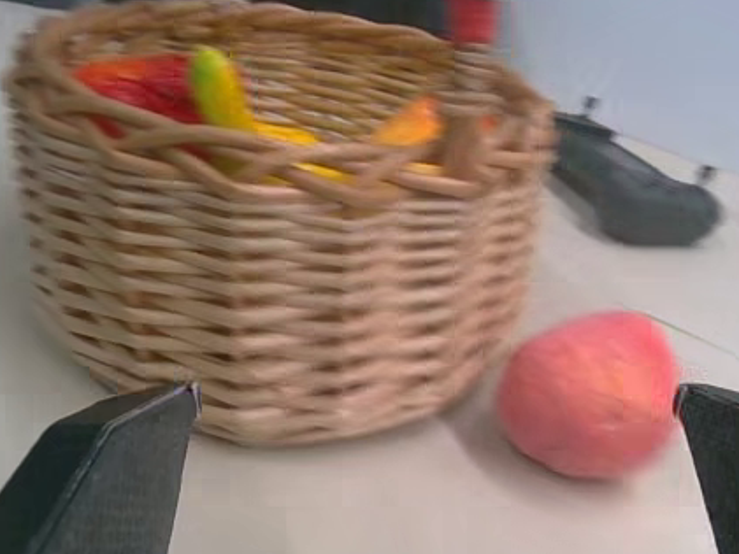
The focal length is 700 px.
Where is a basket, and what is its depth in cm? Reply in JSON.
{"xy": [330, 305], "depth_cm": 20.6}
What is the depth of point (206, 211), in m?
0.19
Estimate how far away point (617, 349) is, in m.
0.24
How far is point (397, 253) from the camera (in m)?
0.20
